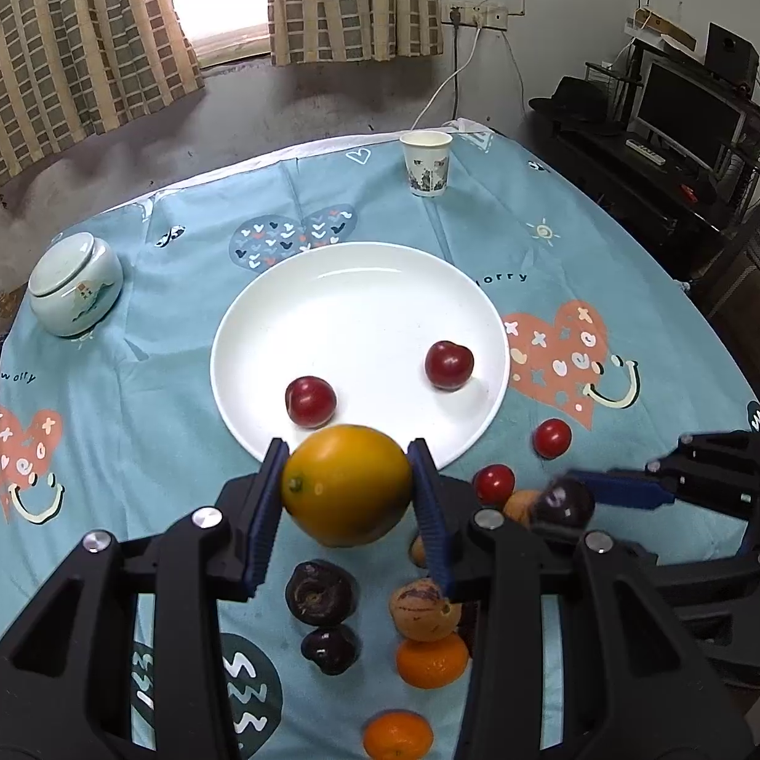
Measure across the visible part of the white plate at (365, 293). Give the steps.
Real span ≈ 25.6 cm
Opposite edges: (212, 346), (510, 359)
Span in pixels = √((510 - 212)² + (359 - 346)²) = 298 px
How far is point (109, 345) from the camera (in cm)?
36.9
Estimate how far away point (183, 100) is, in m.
0.796
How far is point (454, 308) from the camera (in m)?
0.353
